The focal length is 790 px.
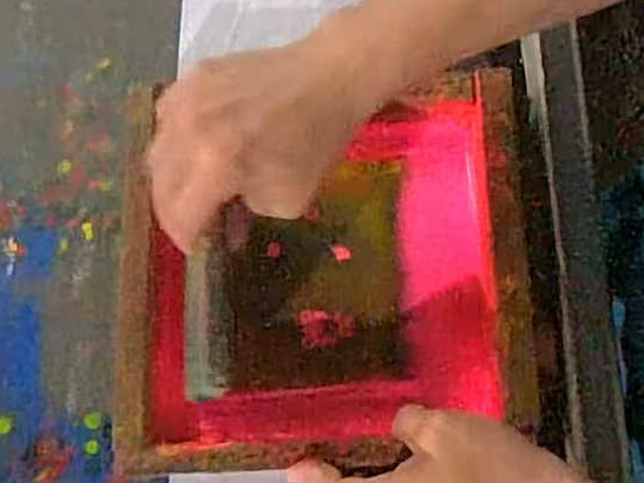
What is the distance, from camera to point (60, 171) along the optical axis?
1.826 ft

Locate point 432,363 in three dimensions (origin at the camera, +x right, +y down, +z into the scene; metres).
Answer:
(0.071, 0.078, 0.504)

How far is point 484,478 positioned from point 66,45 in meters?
0.415

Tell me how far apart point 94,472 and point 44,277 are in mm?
132

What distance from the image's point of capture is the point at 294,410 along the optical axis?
1.649 ft

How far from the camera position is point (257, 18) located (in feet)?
1.866

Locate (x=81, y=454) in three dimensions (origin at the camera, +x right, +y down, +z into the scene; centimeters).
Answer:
(-15.0, 13.4, 51.6)

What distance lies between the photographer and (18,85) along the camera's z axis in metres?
0.577

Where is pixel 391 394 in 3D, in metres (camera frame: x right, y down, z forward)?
(0.044, 0.097, 0.502)

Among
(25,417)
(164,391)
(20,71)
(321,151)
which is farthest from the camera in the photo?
(20,71)

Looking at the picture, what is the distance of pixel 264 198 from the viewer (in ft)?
1.343

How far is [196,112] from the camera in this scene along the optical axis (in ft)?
1.320

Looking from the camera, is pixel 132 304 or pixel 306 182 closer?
pixel 306 182

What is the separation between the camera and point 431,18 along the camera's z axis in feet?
1.304

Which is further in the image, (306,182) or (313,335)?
(313,335)

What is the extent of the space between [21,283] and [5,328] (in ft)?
0.100

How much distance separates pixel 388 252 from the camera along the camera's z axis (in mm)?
528

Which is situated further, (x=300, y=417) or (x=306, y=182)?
(x=300, y=417)

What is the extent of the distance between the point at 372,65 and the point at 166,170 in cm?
11.8

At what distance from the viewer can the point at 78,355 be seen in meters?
0.531

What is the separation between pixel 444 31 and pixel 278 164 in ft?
0.358

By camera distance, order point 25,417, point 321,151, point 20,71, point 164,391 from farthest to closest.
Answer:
point 20,71 > point 25,417 > point 164,391 > point 321,151

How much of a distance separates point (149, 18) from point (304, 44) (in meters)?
0.208
